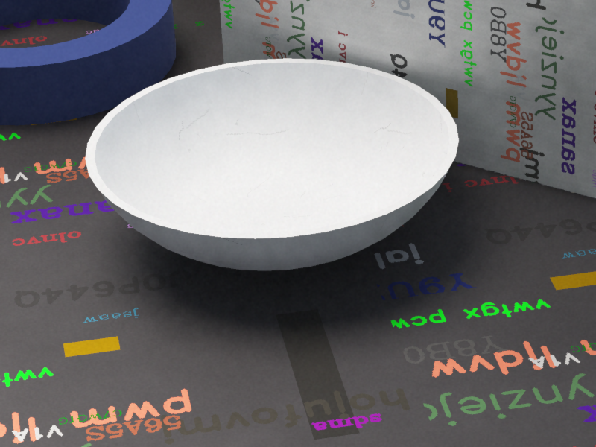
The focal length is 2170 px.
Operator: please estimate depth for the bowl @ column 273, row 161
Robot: roughly 76.3 centimetres
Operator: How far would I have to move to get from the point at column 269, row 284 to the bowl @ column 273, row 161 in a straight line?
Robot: roughly 7.3 centimetres
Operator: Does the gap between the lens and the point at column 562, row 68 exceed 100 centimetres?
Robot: no
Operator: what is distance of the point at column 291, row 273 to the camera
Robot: roughly 70.8 centimetres
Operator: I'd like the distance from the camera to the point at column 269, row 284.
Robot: roughly 70.3 centimetres
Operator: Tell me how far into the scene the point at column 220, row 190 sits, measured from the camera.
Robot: roughly 74.9 centimetres
